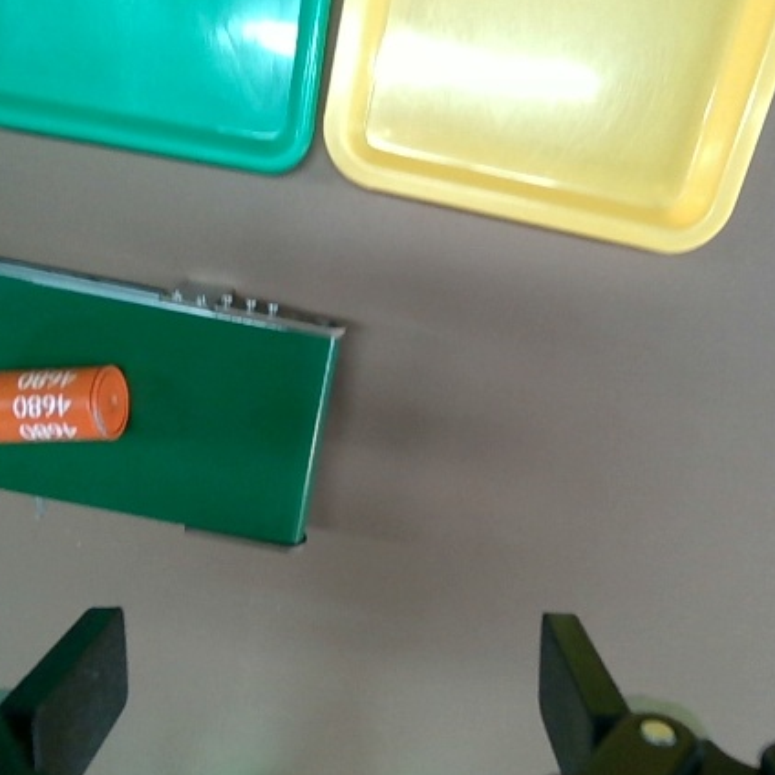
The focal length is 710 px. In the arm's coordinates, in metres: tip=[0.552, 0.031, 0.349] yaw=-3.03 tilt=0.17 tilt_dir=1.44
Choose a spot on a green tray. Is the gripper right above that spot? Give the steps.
Green tray: at (125, 41)
Where the gripper would land: (385, 320)
Offset right in the image ≈ -0.166 m
Offset up in the image ≈ 0.187 m
Image right, in the arm's axes = (cos(yaw), sin(yaw)) = (cos(-3.03), sin(-3.03)) = (-0.994, -0.111)
Image up, in the arm's axes = (-sin(yaw), cos(yaw)) = (0.111, -0.994)
Move = offset right * image right + offset up * image up = -0.166 * (-0.994, -0.111) + 0.187 * (0.111, -0.994) = (0.186, -0.167) m
Goal = tip + move = (0.552, 0.031) + (0.186, -0.167) = (0.738, -0.136) m
Length of the move = sqrt(0.186^2 + (-0.167)^2) = 0.250 m
Lined up (within 0.02 m)? 0.250 >= 0.02, so no
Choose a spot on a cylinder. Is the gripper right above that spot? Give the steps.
Cylinder: at (48, 404)
Where the gripper would land: (385, 320)
Offset right in the image ≈ -0.205 m
Offset up in the image ≈ -0.031 m
Image right, in the arm's axes = (cos(yaw), sin(yaw)) = (cos(-3.03), sin(-3.03)) = (-0.994, -0.111)
Image up, in the arm's axes = (-sin(yaw), cos(yaw)) = (0.111, -0.994)
Move = offset right * image right + offset up * image up = -0.205 * (-0.994, -0.111) + (-0.031) * (0.111, -0.994) = (0.200, 0.054) m
Goal = tip + move = (0.552, 0.031) + (0.200, 0.054) = (0.752, 0.085) m
Length of the move = sqrt(0.200^2 + 0.054^2) = 0.207 m
Lined up (within 0.02 m)? 0.207 >= 0.02, so no
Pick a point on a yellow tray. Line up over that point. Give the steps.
Yellow tray: at (582, 77)
Where the gripper would land: (385, 320)
Offset right in the image ≈ 0.128 m
Offset up in the image ≈ 0.159 m
Image right, in the arm's axes = (cos(yaw), sin(yaw)) = (cos(-3.03), sin(-3.03)) = (-0.994, -0.111)
Image up, in the arm's axes = (-sin(yaw), cos(yaw)) = (0.111, -0.994)
Move = offset right * image right + offset up * image up = 0.128 * (-0.994, -0.111) + 0.159 * (0.111, -0.994) = (-0.110, -0.172) m
Goal = tip + move = (0.552, 0.031) + (-0.110, -0.172) = (0.442, -0.141) m
Length of the move = sqrt((-0.110)^2 + (-0.172)^2) = 0.204 m
Already lined up (within 0.02 m)? 0.204 >= 0.02, so no
